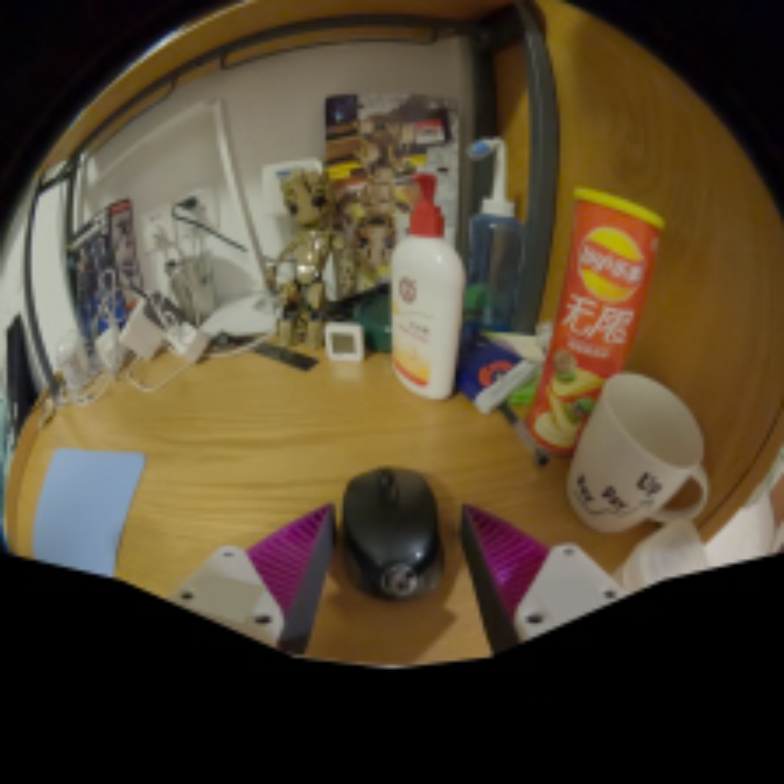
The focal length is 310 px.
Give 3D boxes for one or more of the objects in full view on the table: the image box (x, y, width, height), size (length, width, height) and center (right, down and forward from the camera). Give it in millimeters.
black computer mouse: [343, 469, 101, 129], [82, 54, 41], [-1, 87, 171] mm

